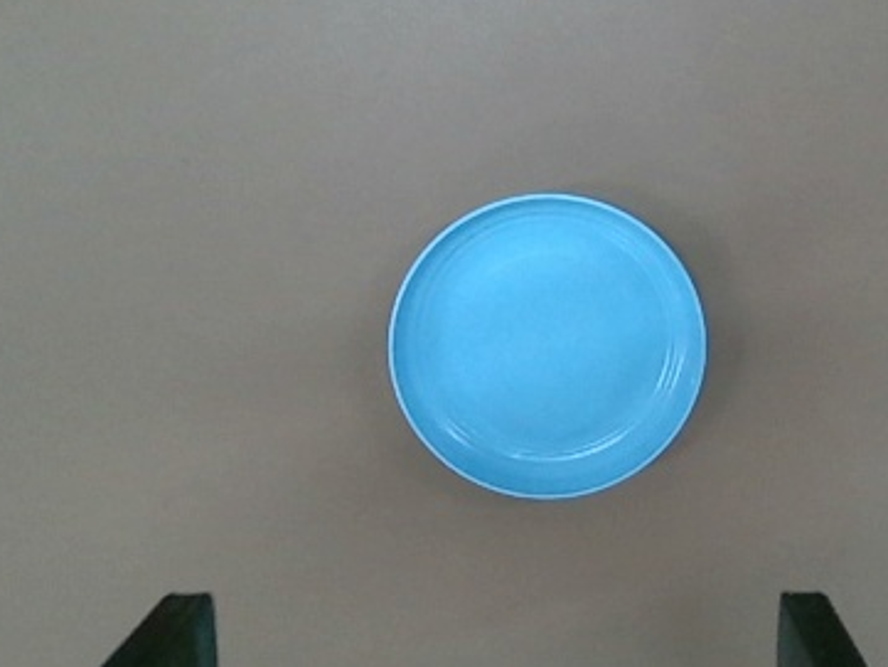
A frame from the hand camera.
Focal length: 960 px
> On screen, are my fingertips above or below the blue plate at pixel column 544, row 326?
below
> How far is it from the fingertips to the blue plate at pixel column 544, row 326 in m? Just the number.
0.448
